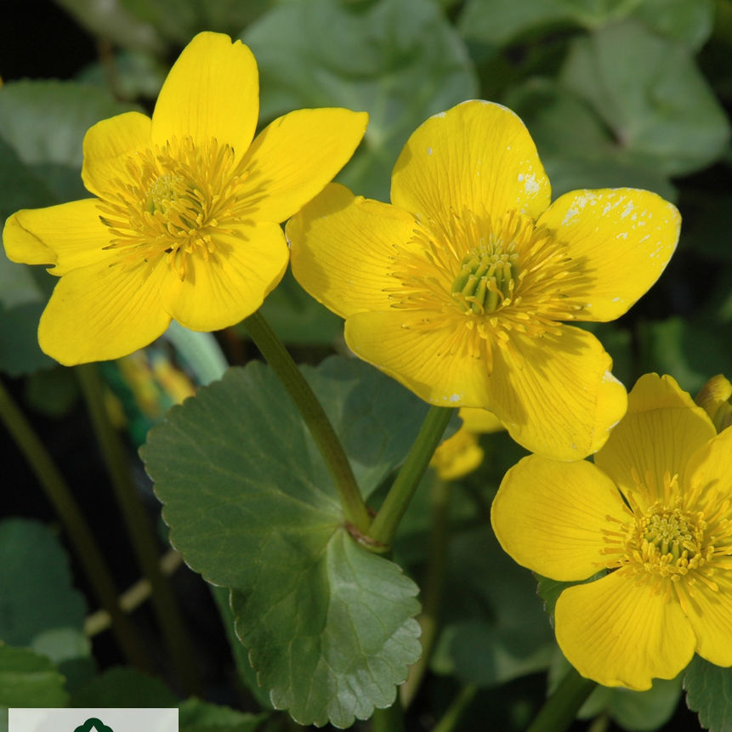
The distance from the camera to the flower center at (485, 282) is 5.5 inches.
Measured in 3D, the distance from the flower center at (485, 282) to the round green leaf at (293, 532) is 1.4 inches.
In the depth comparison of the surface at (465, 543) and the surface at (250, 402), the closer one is the surface at (250, 402).
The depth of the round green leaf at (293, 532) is 6.0 inches.
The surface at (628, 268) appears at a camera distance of 5.6 inches.
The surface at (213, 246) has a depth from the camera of 5.5 inches.
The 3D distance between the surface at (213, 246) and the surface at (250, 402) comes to 1.0 inches.
